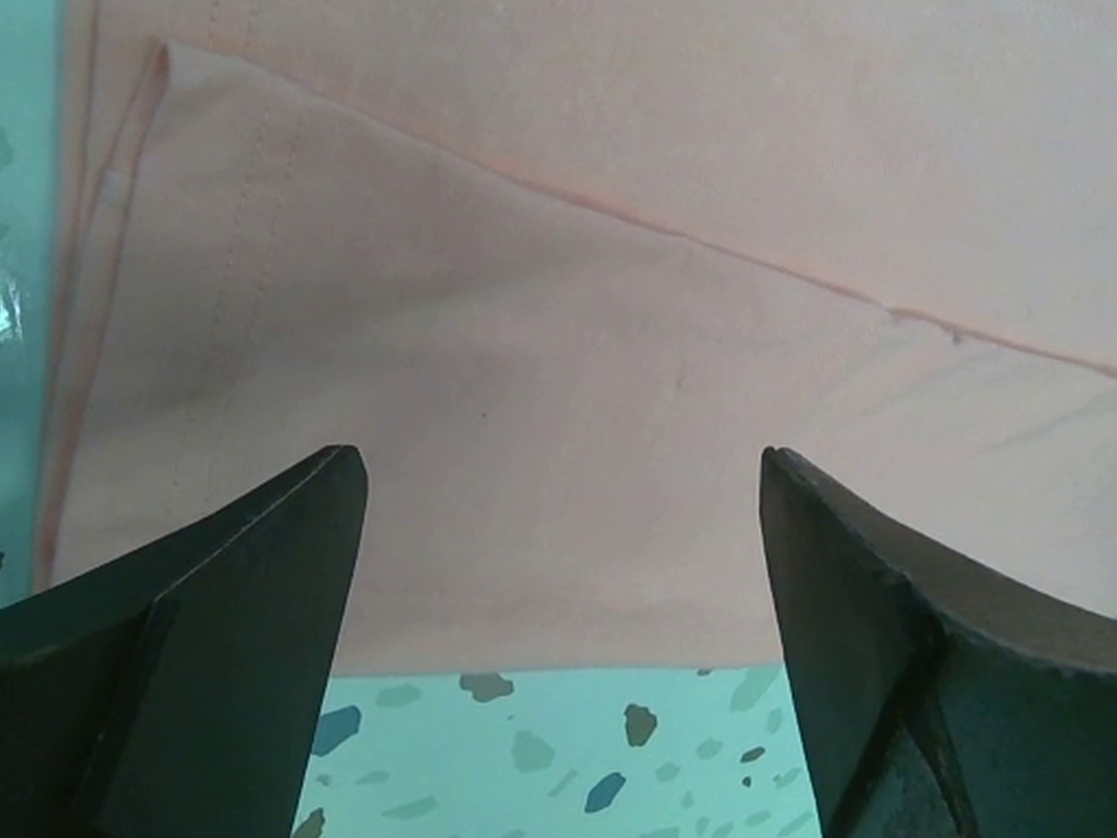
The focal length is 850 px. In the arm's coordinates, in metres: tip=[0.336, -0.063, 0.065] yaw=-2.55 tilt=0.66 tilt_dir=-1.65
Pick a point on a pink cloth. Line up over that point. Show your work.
Pink cloth: at (559, 380)
Going straight down, the gripper lands at: (459, 351)
Offset right in the picture ≈ 0.025 m
Offset up in the picture ≈ -0.012 m
Picture right, in the arm's axes = (cos(yaw), sin(yaw)) = (cos(-2.55), sin(-2.55)) = (-0.830, -0.558)
Picture up, in the arm's axes = (-sin(yaw), cos(yaw)) = (0.558, -0.830)
Move = offset right · picture right + offset up · picture up = 0.025 · (-0.830, -0.558) + (-0.012) · (0.558, -0.830) = (-0.027, -0.004) m
Goal = tip + move = (0.336, -0.063) + (-0.027, -0.004) = (0.309, -0.067) m
Length of the move = √((-0.027)² + (-0.004)²) = 0.027 m
Lined up before moving (within 0.02 m)? 0.027 ≥ 0.02, so no
